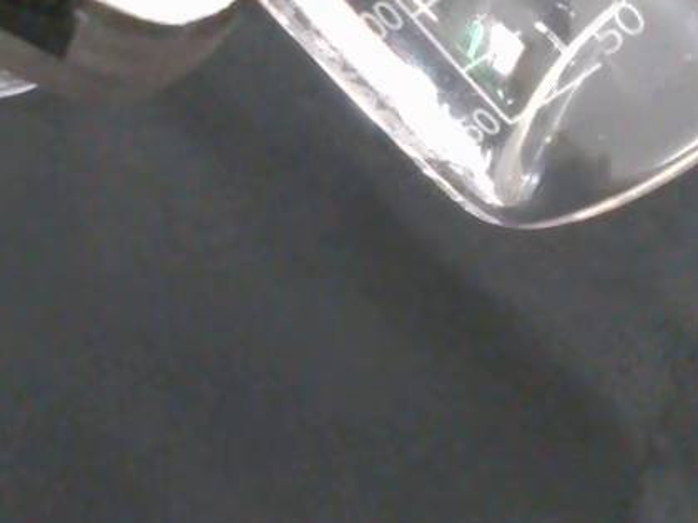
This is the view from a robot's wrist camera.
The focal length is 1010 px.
[request] Distance of the spot at x=595, y=384 relative to the spot at x=150, y=420 in centimeters? Answer in JSON.
[reply] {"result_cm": 14.0}
[request] 50 cm: is the spot at x=595, y=384 farther than that from the camera? Answer in JSON.
[reply] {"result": false}
[request] Depth estimate for the spot at x=193, y=409, please. Use centimeters. Answer in JSON.
[reply] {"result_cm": 24.5}
